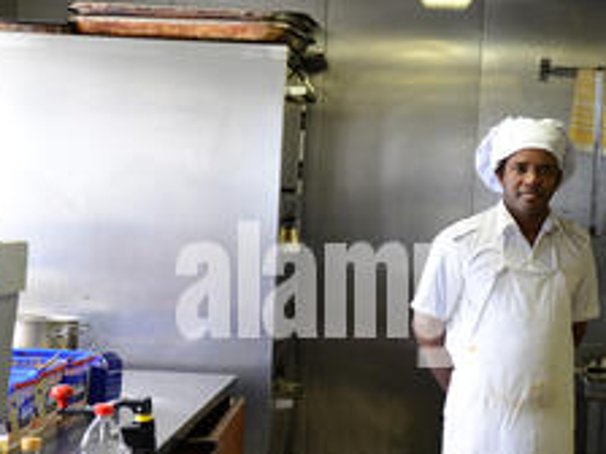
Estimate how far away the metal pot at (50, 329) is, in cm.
328.2
